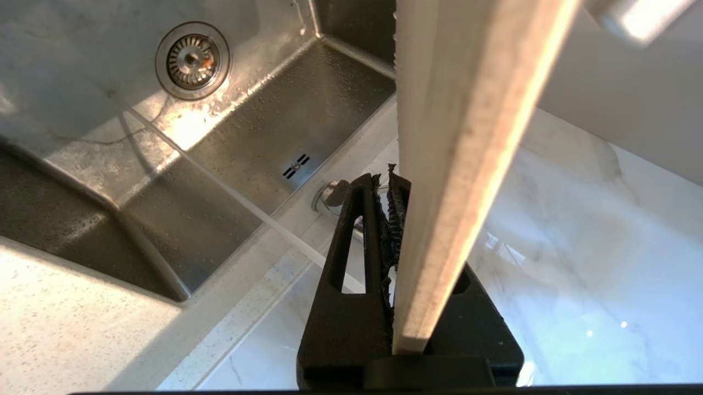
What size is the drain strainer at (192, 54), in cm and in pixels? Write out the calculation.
Real size ~ 11.1 cm
Edge pixels: (192, 22), (192, 99)
Size in the image = 99 - 22 = 77 px
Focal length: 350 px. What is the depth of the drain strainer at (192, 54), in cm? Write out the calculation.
Distance = focal length * real size / size in the image = 350 * 11.1 / 77 = 50.5 cm
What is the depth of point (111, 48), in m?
0.423
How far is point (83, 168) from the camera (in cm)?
47.0
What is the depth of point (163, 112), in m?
0.522
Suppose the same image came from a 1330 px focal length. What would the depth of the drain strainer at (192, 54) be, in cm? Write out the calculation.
Distance = focal length * real size / size in the image = 1330 * 11.1 / 77 = 191.7 cm
